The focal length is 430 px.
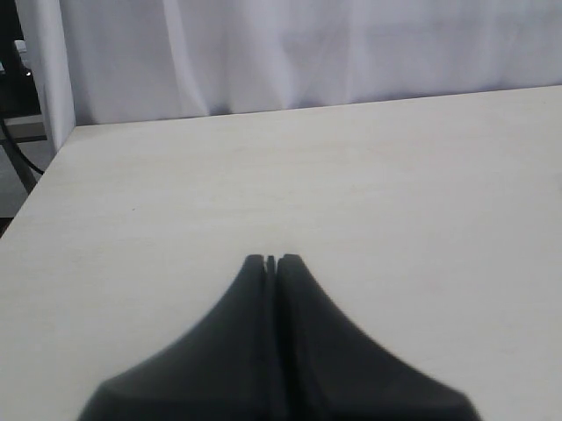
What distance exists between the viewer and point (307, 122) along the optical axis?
0.644 meters

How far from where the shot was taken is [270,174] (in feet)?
1.732

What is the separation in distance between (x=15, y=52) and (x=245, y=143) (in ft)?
1.575

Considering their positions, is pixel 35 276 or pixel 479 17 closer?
pixel 35 276

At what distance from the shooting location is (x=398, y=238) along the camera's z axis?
41.5 cm

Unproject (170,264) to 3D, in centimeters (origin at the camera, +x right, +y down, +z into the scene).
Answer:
(-10.1, 6.8, 40.3)

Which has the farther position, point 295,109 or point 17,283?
point 295,109

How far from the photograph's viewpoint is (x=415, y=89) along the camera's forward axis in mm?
696

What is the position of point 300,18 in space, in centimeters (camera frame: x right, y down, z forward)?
(3.1, -24.4, 61.5)

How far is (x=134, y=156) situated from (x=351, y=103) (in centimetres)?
34.2

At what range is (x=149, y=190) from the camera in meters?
0.511

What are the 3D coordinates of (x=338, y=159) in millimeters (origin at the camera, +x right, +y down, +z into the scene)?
(76, -41, 549)

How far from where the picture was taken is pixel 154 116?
66.8 centimetres

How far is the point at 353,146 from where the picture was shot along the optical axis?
22.63 inches

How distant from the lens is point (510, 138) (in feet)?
1.863

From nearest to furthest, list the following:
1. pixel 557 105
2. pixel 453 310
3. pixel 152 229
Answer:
1. pixel 453 310
2. pixel 152 229
3. pixel 557 105

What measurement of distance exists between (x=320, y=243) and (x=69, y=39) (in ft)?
1.492

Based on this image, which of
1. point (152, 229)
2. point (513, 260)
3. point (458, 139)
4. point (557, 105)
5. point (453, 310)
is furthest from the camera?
point (557, 105)

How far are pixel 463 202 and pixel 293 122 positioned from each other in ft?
0.919

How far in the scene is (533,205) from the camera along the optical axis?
0.447 meters

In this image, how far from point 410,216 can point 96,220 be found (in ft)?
1.089

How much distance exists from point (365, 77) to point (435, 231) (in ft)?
1.095

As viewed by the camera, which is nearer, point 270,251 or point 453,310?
point 453,310
